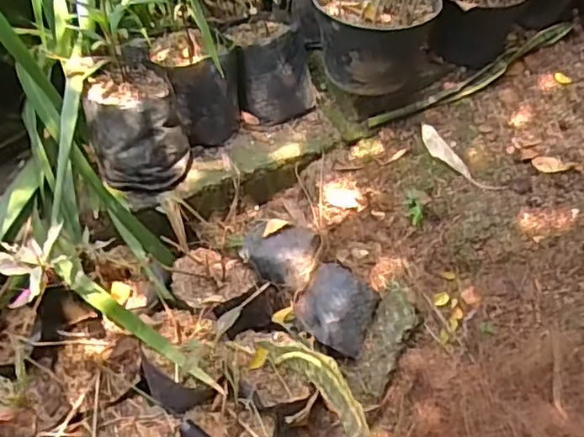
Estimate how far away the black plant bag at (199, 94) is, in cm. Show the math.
Edges: (168, 33), (225, 143)
Actual size ≈ 18.5 cm
Apparent size = √((225 - 168)² + (143 - 33)²) = 124 px
Focal length ≈ 600 px
Depth = focal length × actual size / apparent size = 600 × 18.5 / 124 = 89.5 cm
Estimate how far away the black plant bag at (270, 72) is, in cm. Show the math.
Edges: (260, 19), (282, 123)
Actual size ≈ 16.9 cm
Apparent size = √((282 - 260)² + (123 - 19)²) = 106 px
Depth = focal length × actual size / apparent size = 600 × 16.9 / 106 = 95.7 cm
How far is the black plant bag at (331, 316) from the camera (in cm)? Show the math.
Edges: (356, 274), (319, 342)
Actual size ≈ 10.3 cm
Apparent size = √((356 - 319)² + (342 - 274)²) = 77 px
Depth = focal length × actual size / apparent size = 600 × 10.3 / 77 = 80.3 cm
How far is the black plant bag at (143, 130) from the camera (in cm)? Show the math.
Edges: (137, 65), (136, 194)
Actual size ≈ 17.9 cm
Apparent size = √((137 - 136)² + (194 - 65)²) = 129 px
Depth = focal length × actual size / apparent size = 600 × 17.9 / 129 = 83.3 cm
